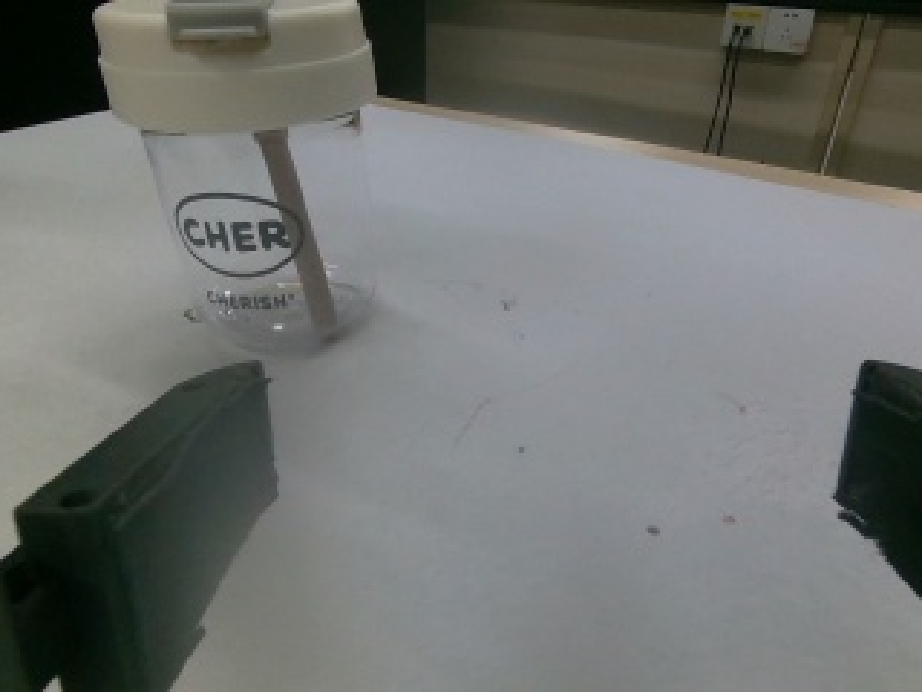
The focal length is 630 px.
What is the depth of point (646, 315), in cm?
26.2
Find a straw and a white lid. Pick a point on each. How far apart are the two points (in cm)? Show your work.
Straw: at (275, 136), depth ≈ 19.3 cm
White lid: at (249, 64), depth ≈ 18.0 cm
Gap in the image plane ≈ 1.7 cm
Depth gap = 19.3 - 18.0 = 1.3 cm
Total distance = sqrt(gap in the image plane^2 + depth gap^2) = sqrt(1.7^2 + 1.3^2) = 2.1 cm
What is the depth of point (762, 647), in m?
0.14
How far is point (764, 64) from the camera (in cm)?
130.7
